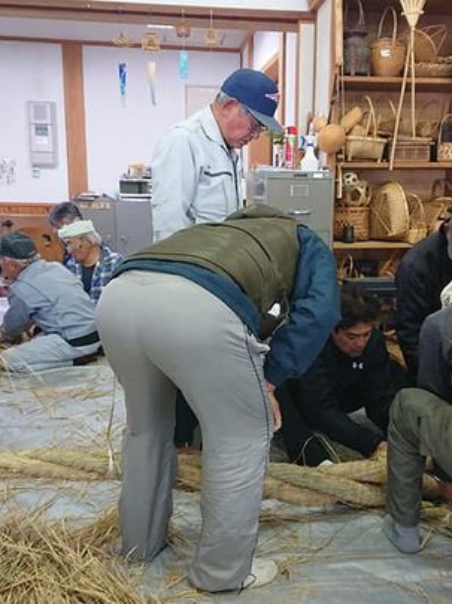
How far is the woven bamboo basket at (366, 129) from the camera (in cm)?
397.6
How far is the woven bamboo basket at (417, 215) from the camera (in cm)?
416.4
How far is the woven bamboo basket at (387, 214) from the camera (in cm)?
403.5
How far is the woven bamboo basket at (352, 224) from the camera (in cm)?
408.6
